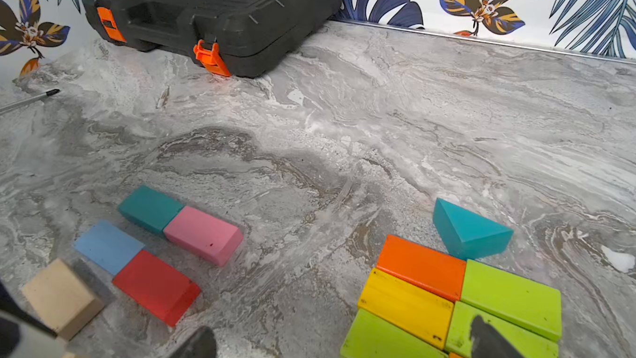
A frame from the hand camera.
1. For my lab report, what is the width of the teal triangle? (Unit: cm)
3.4 centimeters.
2. If I'm looking through this camera, how far away is the teal triangle? (Unit: cm)
23.2 centimeters.
